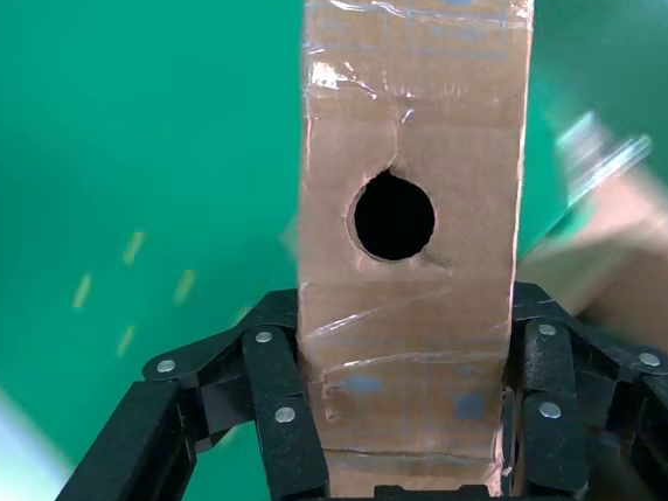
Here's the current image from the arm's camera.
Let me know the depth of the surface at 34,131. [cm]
That's 50.9 cm.
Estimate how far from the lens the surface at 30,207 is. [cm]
About 50.4 cm from the camera.
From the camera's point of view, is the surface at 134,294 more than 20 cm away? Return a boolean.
True
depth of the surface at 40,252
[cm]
Maybe 49.9 cm.
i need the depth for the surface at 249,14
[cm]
It's about 50.3 cm away.
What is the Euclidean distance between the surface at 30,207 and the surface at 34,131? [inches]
About 2.9 in, straight-line.
